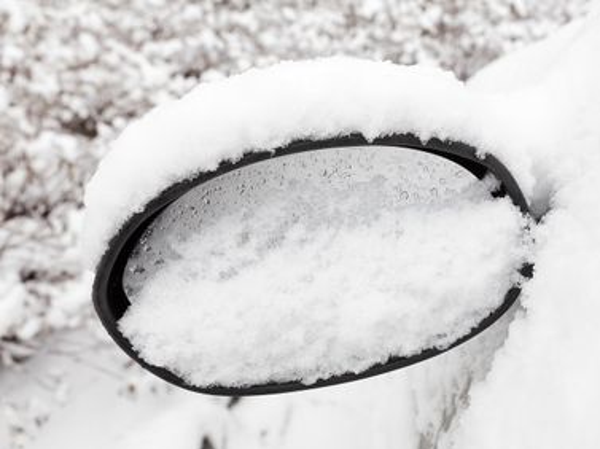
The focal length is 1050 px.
Prompt: camera to the mirror glass located at column 320, row 266 distance pls
(Unit: mm)
Response: ~487 mm

Prompt: camera to the mirror frame edge located at column 153, row 207 distance pls
(Unit: mm)
Response: ~408 mm

Prompt: camera to the point at column 368, row 325 distance pls
(Unit: mm)
Response: ~484 mm

Prompt: camera to the point at column 190, row 331 distance pls
(Unit: mm)
Response: ~476 mm

Prompt: camera to the point at column 304, row 252 distance pls
(Unit: mm)
Response: ~484 mm

Prompt: camera to the point at column 271, row 234 distance pls
(Unit: mm)
Response: ~478 mm

Prompt: Distance, the mirror glass located at column 320, row 266 to the mirror frame edge located at column 153, row 207 in mm?
Response: ~100 mm

